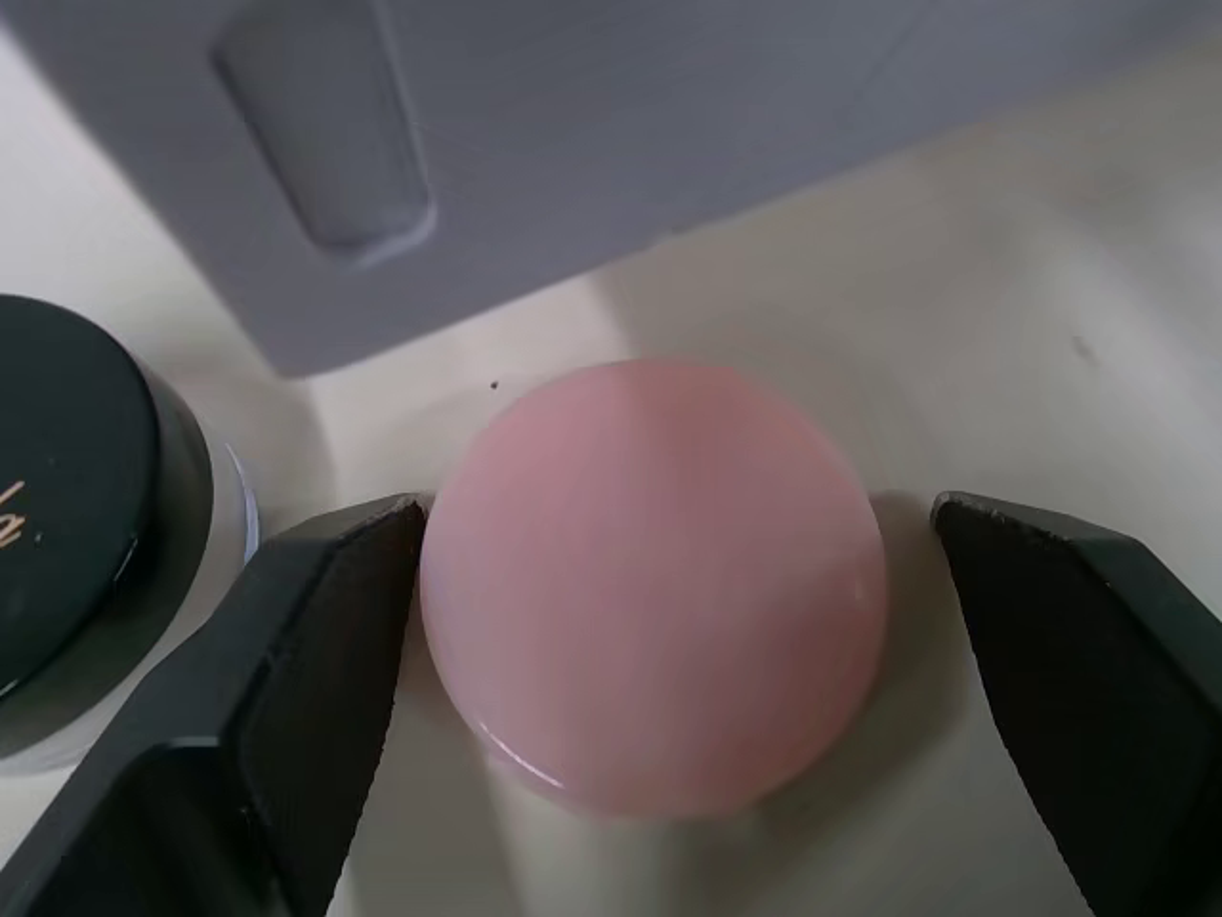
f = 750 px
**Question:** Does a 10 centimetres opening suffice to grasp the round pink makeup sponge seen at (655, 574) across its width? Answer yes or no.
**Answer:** yes

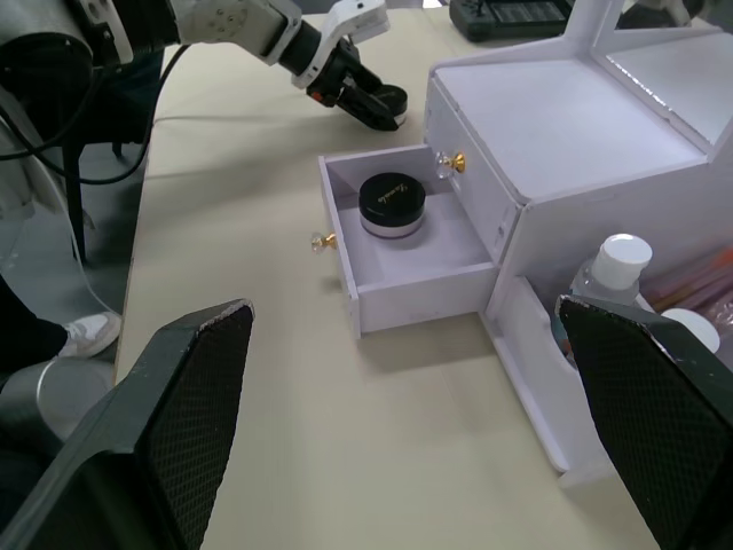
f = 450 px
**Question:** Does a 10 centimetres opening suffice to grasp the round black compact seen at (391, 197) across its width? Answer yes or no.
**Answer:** yes

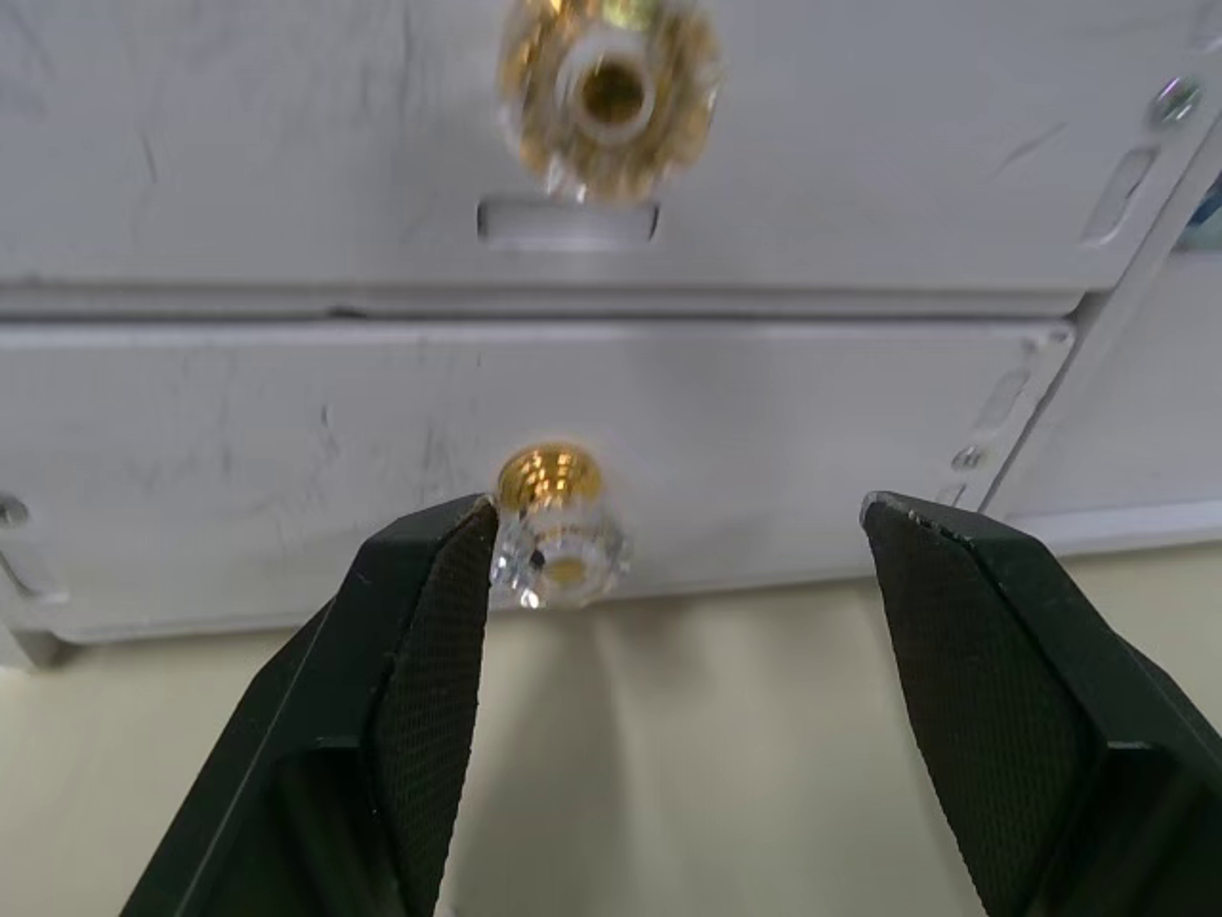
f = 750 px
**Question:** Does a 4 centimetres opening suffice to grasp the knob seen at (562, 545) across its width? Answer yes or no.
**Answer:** yes

